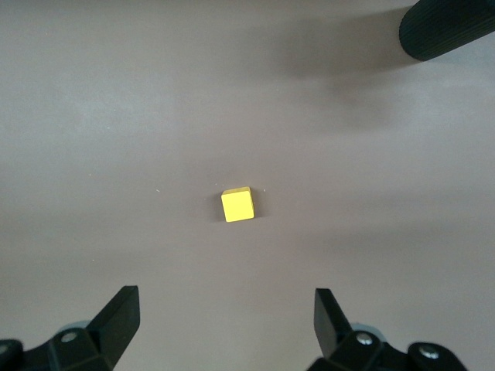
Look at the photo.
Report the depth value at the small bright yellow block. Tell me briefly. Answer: Around 52 cm.
